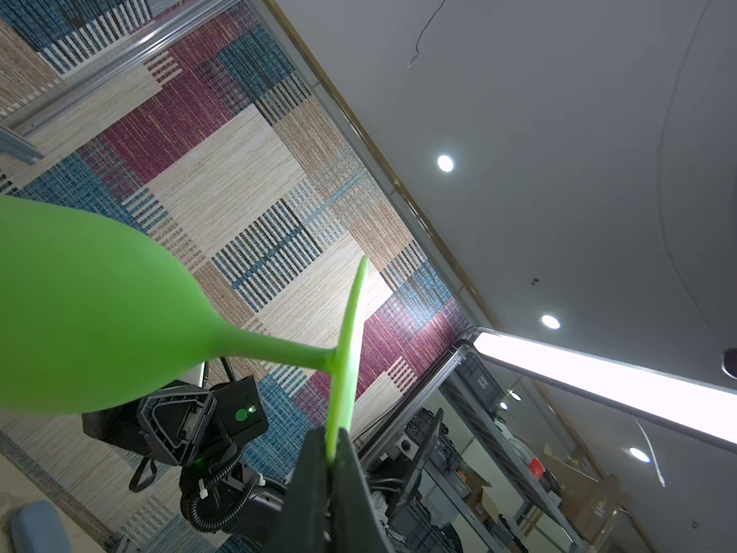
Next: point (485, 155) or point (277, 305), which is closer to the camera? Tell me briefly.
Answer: Point (277, 305) is nearer the lens.
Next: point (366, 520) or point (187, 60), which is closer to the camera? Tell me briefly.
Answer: Point (366, 520) is nearer the lens.
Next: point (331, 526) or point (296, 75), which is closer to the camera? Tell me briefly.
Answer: Point (331, 526) is nearer the lens.
